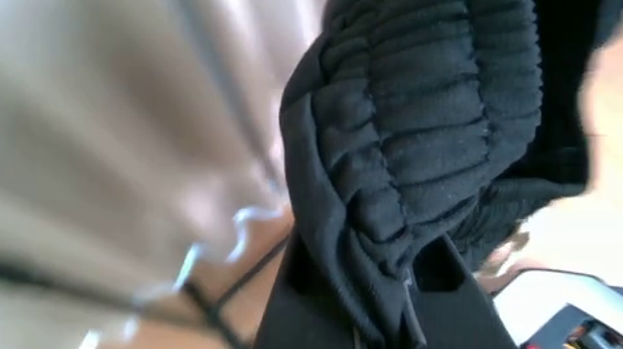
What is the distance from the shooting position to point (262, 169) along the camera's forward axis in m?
1.182

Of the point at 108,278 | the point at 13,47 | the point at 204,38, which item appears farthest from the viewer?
the point at 108,278

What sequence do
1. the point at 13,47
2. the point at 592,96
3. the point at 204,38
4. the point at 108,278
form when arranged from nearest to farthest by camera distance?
the point at 13,47
the point at 204,38
the point at 108,278
the point at 592,96

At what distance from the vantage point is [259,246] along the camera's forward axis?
4.358 feet

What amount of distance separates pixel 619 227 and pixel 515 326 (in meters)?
0.569

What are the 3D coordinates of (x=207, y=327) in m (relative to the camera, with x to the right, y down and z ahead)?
(-0.302, 0.447, 1.249)

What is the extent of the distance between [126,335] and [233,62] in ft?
2.987

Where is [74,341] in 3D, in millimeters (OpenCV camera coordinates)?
(-636, 452, 1160)

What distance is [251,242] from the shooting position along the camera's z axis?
1337 millimetres

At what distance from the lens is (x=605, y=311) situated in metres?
0.892

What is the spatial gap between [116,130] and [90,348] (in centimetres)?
81.2

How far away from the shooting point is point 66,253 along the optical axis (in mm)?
899

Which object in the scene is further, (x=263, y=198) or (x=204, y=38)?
(x=263, y=198)

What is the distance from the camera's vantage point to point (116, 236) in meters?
0.969

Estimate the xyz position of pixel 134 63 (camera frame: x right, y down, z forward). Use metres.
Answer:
(-0.283, -0.178, 0.705)

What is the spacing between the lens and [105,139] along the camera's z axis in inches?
29.81

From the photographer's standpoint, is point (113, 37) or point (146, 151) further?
point (146, 151)

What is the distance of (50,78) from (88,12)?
0.350 ft

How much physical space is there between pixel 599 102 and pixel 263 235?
1168mm

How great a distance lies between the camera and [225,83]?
85.4cm

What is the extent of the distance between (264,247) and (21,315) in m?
0.626

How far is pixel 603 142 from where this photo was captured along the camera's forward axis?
1.296 metres

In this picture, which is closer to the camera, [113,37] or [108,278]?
[113,37]
